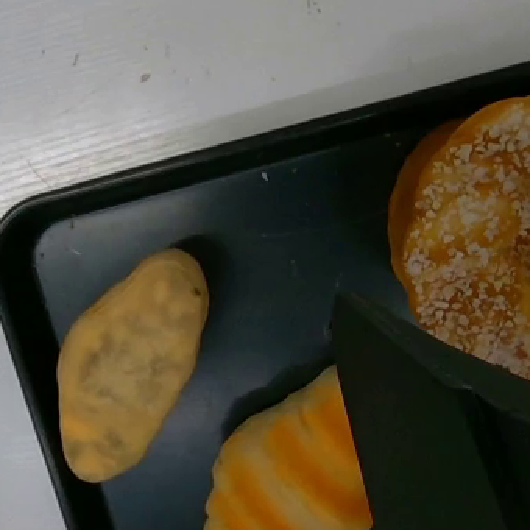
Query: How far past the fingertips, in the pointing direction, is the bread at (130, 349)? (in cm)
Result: approx. 5.7 cm
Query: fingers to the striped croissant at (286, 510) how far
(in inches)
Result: approx. 7.0 in
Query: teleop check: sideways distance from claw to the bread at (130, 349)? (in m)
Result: 0.016 m left
